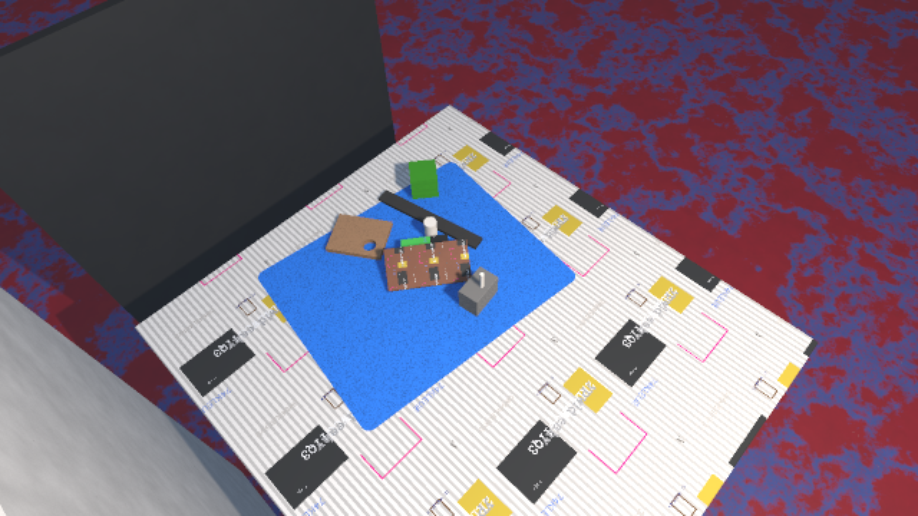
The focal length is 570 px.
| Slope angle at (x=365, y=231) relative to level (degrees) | 0° |
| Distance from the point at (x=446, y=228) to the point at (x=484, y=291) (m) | 0.180m |
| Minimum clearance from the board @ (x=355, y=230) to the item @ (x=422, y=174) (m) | 0.072m |
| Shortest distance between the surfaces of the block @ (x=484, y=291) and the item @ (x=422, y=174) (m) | 0.210m |
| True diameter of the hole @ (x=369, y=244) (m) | 0.025m |
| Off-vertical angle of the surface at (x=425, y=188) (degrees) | 0° |
